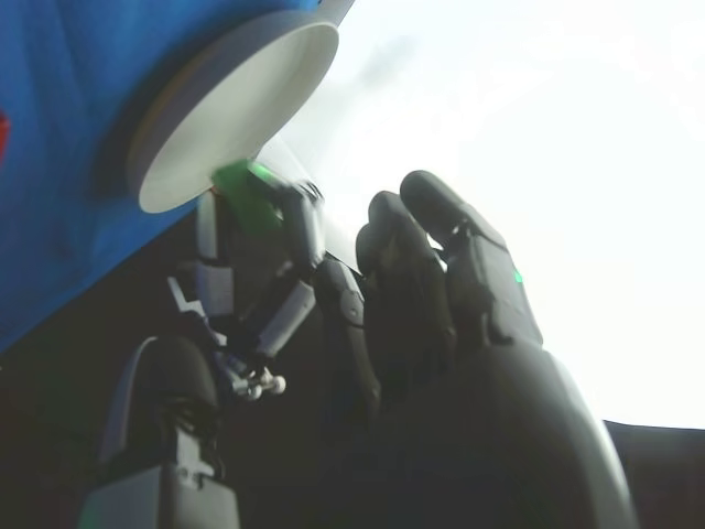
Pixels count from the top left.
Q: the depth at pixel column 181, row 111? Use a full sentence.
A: From where the picture was taken, pixel column 181, row 111 is about 7.6 in away.
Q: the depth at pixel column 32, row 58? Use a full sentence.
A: From where the picture was taken, pixel column 32, row 58 is about 5.0 in away.
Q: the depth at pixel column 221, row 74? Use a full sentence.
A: From where the picture was taken, pixel column 221, row 74 is about 7.4 in away.
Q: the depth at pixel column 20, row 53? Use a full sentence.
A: From where the picture was taken, pixel column 20, row 53 is about 4.8 in away.
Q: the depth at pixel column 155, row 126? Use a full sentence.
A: From where the picture was taken, pixel column 155, row 126 is about 7.9 in away.
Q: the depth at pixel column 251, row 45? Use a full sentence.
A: From where the picture was taken, pixel column 251, row 45 is about 7.5 in away.
